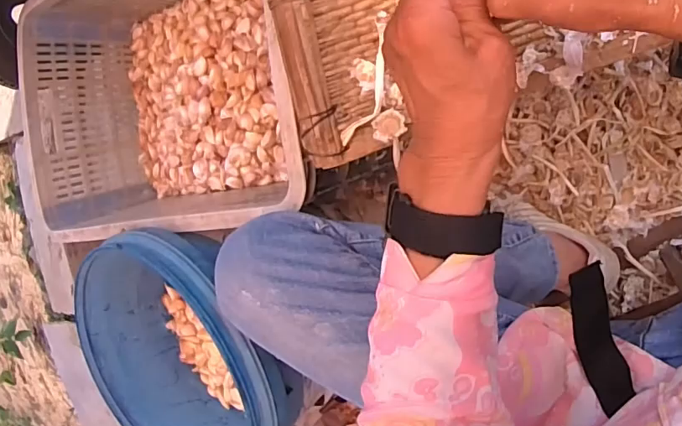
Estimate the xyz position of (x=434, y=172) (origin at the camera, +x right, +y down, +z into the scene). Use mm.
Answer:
(48, -21, 261)

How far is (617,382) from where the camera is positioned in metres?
0.30

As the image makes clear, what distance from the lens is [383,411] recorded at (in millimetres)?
282

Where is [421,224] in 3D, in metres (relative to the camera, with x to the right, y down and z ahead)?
(0.042, 0.006, 0.266)

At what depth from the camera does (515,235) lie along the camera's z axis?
543 millimetres

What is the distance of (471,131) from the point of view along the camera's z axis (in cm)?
24.5

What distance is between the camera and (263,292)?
43.2 centimetres

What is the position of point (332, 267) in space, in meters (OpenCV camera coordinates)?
(-0.008, 0.045, 0.437)

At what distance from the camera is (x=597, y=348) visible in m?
0.33

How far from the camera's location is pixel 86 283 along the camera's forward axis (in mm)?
638

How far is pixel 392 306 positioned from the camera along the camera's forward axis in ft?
0.92

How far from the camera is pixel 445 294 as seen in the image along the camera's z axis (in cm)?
26.6
